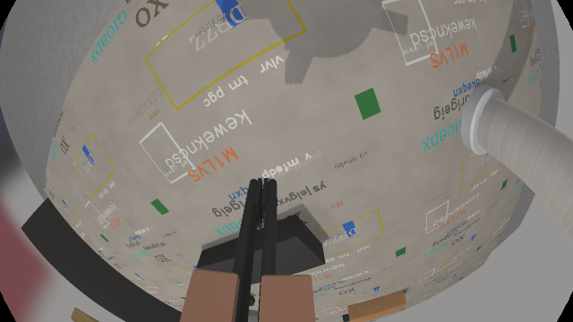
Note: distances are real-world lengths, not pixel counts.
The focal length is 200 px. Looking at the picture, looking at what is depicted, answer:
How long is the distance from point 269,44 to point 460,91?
0.209 metres

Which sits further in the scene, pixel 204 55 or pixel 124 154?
pixel 124 154

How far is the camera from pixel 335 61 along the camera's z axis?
14.4 centimetres

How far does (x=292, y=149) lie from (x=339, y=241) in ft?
0.525

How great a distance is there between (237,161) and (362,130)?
0.124 metres

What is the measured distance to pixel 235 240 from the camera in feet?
0.800

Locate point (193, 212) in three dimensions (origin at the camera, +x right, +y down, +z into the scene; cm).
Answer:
(-11.8, 6.6, 22.5)

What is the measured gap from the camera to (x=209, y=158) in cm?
18.8

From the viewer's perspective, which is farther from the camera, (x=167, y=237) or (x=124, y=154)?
(x=167, y=237)

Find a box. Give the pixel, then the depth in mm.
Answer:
(289,251), 208 mm

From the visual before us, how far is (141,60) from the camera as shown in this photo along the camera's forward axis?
5.28 inches

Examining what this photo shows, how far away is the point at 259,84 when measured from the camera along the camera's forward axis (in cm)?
15.4

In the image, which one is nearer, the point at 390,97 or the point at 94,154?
the point at 390,97

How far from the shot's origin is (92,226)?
27.0 cm

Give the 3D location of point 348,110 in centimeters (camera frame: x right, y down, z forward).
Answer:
(5.5, -4.5, 16.5)

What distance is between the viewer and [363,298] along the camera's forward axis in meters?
0.388

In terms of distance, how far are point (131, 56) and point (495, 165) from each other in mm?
527

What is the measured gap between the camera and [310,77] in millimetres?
151
